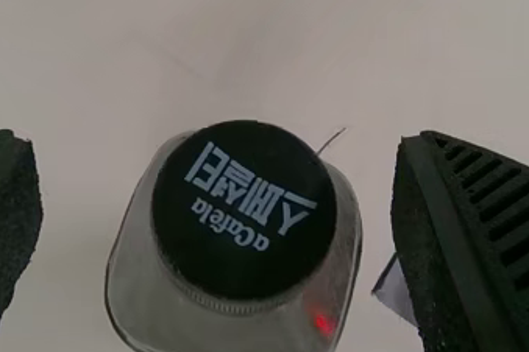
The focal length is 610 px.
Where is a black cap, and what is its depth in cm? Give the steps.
Location: (245, 204)
Endpoints: (152, 211), (336, 211)
Size in pixels = 336 - 152 = 184 px
Actual size ~ 3.8 cm
Distance from the camera = focal length * actual size / size in pixels = 610 * 3.8 / 184 = 12.6 cm
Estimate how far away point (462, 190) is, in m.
0.100
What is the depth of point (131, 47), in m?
0.323
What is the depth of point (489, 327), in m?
0.074
